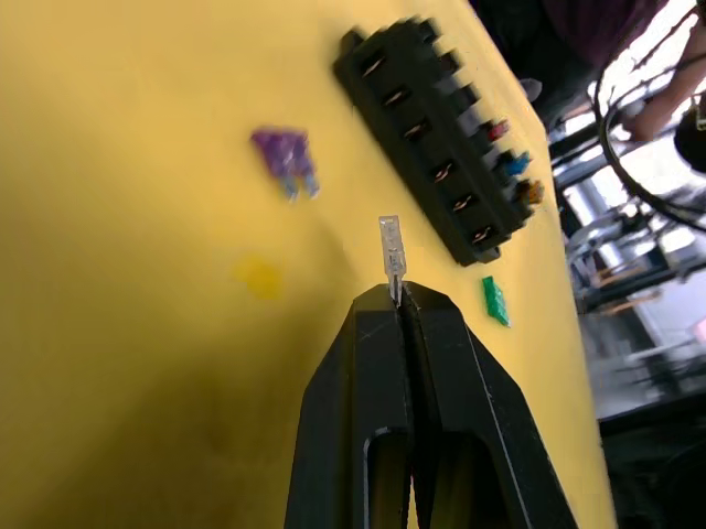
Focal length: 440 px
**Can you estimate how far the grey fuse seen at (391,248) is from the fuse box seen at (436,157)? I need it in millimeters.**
I'd say 73 millimeters.

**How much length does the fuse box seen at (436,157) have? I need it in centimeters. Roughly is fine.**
Somewhere around 9 centimeters.

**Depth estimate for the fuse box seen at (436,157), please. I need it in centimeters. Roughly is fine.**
The camera is 16 centimeters from the fuse box seen at (436,157).

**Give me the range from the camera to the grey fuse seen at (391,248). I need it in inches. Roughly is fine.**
That's 4 inches.

